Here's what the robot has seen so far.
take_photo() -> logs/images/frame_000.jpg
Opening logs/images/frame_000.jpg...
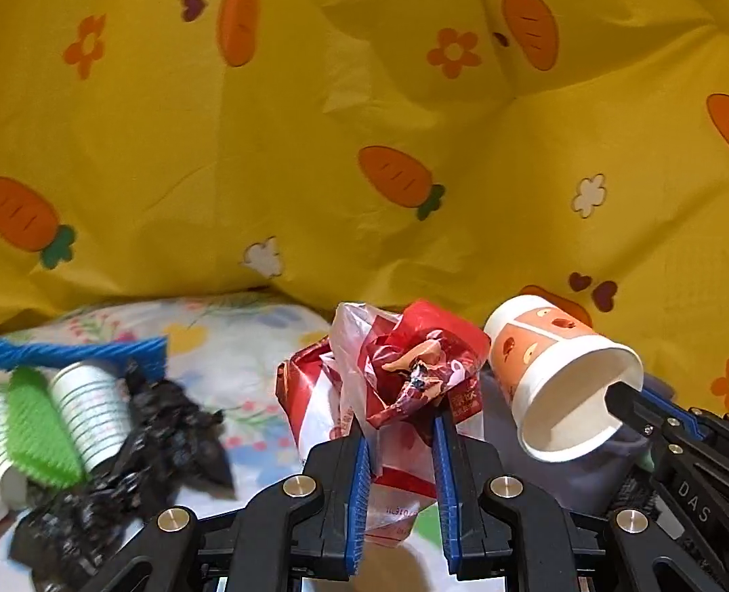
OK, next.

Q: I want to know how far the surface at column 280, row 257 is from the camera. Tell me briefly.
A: That's 20.9 inches.
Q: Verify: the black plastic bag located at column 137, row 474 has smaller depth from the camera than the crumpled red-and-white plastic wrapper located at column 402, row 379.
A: no
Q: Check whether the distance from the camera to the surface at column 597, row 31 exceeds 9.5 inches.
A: yes
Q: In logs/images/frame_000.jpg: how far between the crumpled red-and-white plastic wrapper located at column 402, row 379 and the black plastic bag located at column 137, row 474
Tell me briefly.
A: ~9.1 inches
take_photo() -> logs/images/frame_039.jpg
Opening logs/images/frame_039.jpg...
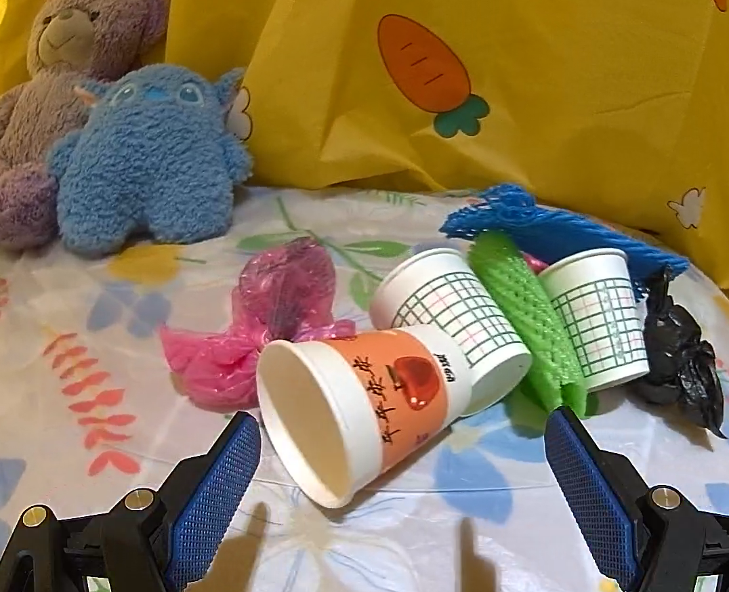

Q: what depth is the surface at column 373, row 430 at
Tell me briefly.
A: Looks like 5.6 inches.
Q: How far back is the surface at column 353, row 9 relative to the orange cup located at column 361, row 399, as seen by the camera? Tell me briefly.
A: Estimated 5.7 inches.
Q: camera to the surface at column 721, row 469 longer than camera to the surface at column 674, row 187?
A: no
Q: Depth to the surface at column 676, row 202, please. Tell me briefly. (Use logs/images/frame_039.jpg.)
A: About 14.4 inches.
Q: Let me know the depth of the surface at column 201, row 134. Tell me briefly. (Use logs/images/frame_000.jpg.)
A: Looks like 15.7 inches.
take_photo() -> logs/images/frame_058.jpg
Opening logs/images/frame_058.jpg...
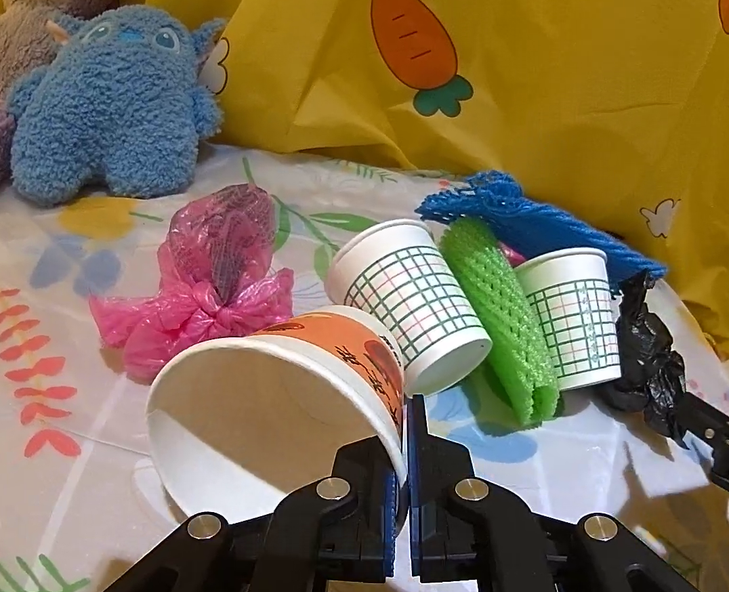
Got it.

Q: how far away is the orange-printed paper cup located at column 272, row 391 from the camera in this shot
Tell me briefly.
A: The camera is 5.6 inches from the orange-printed paper cup located at column 272, row 391.
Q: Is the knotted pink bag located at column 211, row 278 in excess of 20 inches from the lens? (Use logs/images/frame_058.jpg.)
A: no
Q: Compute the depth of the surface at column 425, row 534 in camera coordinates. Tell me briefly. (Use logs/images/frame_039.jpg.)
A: 6.2 inches, roughly.
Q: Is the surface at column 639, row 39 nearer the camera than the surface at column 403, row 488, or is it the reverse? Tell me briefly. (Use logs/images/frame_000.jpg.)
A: The closer one is the surface at column 403, row 488.
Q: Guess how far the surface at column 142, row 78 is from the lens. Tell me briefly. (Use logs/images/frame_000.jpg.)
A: Roughly 14.0 inches.
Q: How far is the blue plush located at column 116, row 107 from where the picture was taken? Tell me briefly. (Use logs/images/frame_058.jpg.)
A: 9.7 inches, roughly.
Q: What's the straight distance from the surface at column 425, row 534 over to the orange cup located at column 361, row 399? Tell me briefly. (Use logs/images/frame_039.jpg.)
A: Somewhere around 2.9 inches.
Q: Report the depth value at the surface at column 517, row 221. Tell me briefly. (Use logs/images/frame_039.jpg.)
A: About 8.6 inches.
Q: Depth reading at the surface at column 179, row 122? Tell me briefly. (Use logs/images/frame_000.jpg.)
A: 15.2 inches, roughly.
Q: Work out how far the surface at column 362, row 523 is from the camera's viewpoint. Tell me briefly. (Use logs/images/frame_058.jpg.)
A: It's 2.9 inches away.
